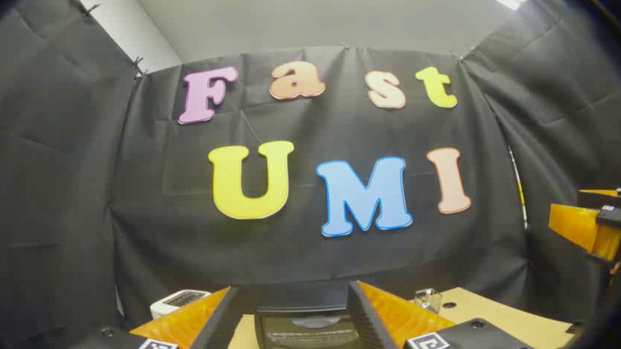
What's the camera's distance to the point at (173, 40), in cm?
187.1 centimetres.
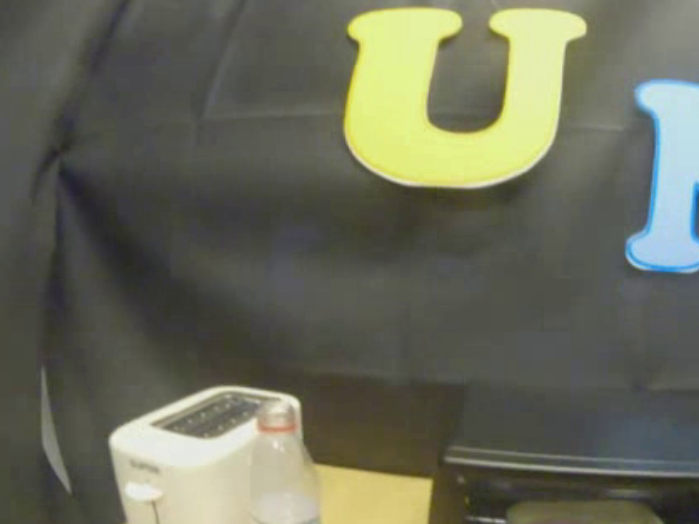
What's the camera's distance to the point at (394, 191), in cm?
73.3 centimetres.
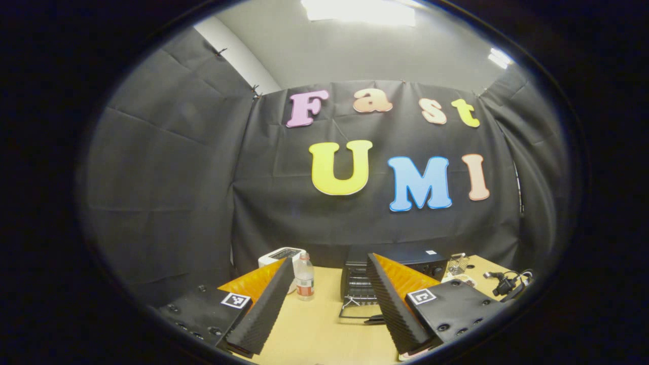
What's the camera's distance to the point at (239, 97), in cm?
93.1 centimetres.
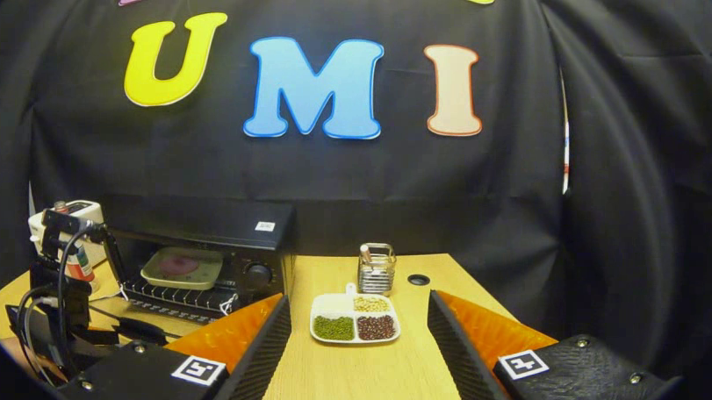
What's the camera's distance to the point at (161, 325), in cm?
35.6 centimetres.
